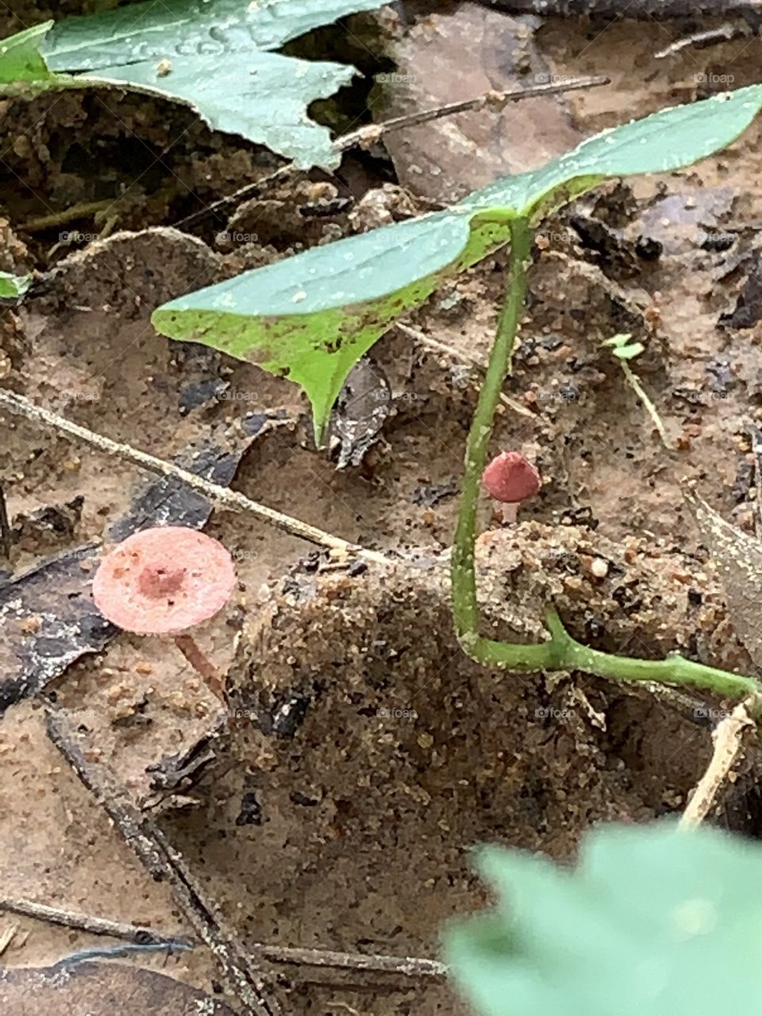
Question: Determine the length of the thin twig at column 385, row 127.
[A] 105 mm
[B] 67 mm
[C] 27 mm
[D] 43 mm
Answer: [B]

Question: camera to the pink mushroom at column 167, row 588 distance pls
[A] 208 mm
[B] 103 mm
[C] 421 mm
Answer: [A]

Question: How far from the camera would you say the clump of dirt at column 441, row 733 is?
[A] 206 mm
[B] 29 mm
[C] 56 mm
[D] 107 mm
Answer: [A]

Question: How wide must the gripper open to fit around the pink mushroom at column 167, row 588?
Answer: 18 mm

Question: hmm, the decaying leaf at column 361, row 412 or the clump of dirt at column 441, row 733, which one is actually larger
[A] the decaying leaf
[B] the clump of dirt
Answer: [B]

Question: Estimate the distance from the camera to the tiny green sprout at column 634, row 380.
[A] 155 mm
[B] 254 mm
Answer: [B]

